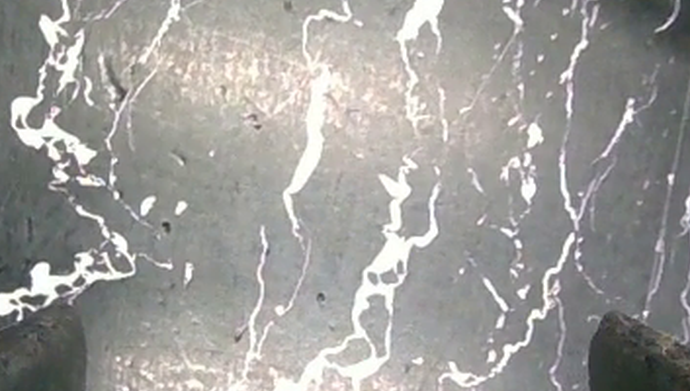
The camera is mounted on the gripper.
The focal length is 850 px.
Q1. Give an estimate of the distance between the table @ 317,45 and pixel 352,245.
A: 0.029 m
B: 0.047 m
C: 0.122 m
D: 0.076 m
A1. D

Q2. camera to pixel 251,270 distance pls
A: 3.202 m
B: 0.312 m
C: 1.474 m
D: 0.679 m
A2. B

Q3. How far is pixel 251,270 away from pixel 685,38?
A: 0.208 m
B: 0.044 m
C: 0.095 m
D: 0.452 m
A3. A

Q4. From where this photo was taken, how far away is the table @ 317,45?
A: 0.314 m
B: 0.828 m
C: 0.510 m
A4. A

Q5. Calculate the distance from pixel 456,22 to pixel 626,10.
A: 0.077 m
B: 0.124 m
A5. A

